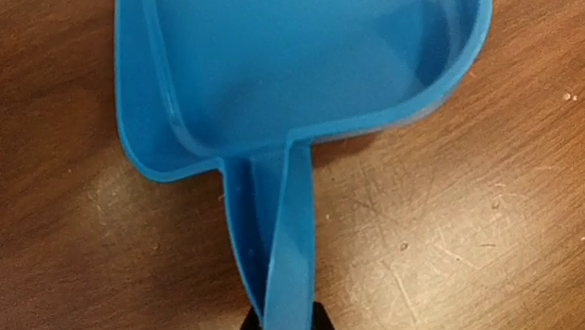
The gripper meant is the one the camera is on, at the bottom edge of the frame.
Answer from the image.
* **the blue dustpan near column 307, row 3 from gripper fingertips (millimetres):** 100
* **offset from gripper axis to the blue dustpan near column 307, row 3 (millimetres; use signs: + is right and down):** 7, -76
